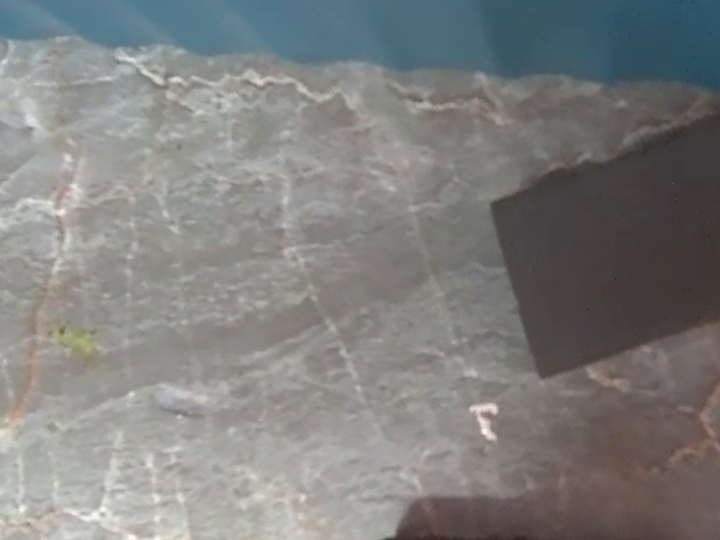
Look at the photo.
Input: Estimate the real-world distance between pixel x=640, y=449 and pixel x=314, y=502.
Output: About 0.05 m apart.
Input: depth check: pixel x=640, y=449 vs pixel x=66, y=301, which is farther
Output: I'd go with pixel x=66, y=301.
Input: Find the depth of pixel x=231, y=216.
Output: Somewhere near 0.12 m.
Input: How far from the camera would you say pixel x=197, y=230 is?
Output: I'd say 0.13 m.
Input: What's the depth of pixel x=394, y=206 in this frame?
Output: I'd estimate 0.11 m.
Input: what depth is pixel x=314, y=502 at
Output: Pixel x=314, y=502 sits about 0.11 m away.
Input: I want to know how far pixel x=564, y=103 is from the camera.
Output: The depth is 0.11 m.
